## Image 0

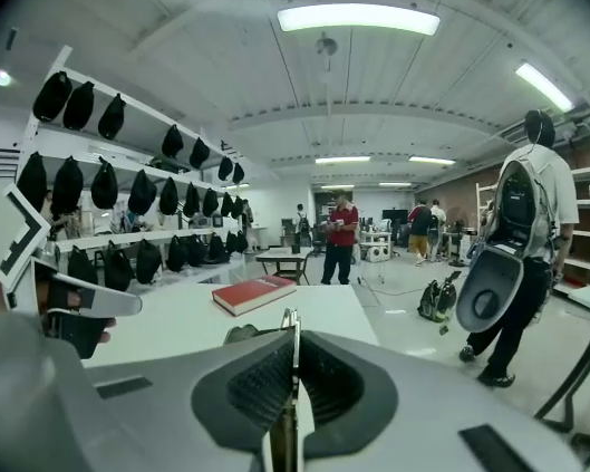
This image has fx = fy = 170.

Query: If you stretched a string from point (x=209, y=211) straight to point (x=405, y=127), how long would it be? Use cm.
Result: About 363 cm apart.
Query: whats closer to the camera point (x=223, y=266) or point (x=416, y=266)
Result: I'd say point (x=223, y=266).
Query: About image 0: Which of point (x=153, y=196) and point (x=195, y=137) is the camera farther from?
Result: Point (x=195, y=137) sits farther back.
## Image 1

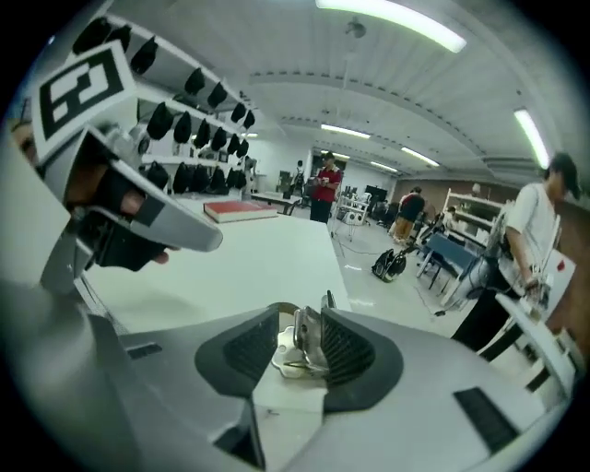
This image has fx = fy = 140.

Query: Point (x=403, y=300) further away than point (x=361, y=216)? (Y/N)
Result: N.
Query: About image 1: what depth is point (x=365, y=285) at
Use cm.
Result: Estimated at 153 cm.
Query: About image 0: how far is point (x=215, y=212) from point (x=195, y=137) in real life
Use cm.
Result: About 85 cm.
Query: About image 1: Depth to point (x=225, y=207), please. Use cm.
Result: Close to 46 cm.
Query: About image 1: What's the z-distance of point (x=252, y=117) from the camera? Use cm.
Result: 143 cm.
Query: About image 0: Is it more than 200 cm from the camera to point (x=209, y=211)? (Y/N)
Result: N.
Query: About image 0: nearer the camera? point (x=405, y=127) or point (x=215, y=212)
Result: Point (x=215, y=212) is closer to the camera.
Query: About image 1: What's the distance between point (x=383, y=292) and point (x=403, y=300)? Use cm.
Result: 26 cm or so.
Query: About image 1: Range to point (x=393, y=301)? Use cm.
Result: Estimated at 130 cm.
